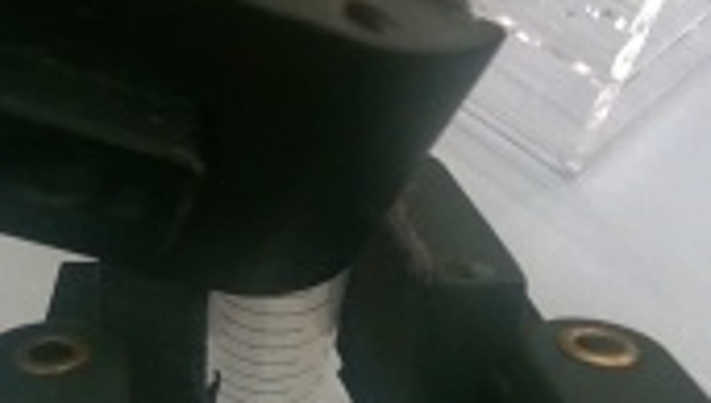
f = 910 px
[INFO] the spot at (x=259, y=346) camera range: 0.094 m
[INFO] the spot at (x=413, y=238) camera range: 0.084 m
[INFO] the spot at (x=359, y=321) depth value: 0.093 m
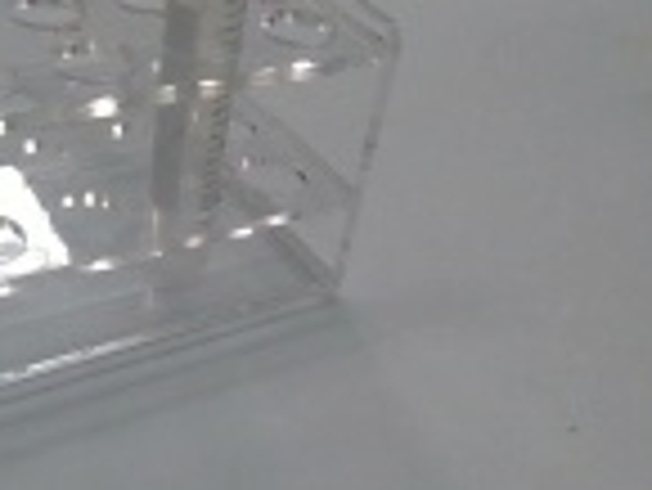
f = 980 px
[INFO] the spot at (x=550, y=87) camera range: 0.379 m
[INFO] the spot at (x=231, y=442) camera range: 0.212 m
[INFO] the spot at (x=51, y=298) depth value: 0.214 m
